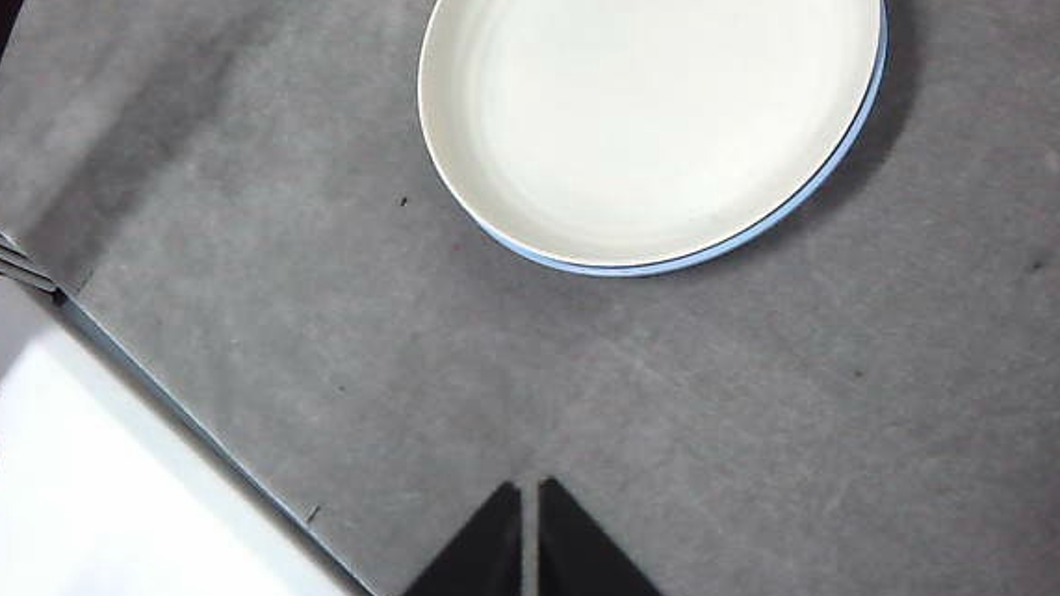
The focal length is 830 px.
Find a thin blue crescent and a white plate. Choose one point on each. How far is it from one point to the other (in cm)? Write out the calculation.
Thin blue crescent: pixel (862, 119), depth ≈ 32.1 cm
White plate: pixel (650, 60), depth ≈ 39.1 cm
Difference across the image ≈ 8.3 cm
Depth difference = 39.1 − 32.1 = 7.0 cm
Distance = √(difference across the image² + depth difference²) = √(8.3² + 7.0²) = 10.9 cm
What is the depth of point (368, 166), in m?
0.443
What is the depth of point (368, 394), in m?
0.395
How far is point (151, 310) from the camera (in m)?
0.464
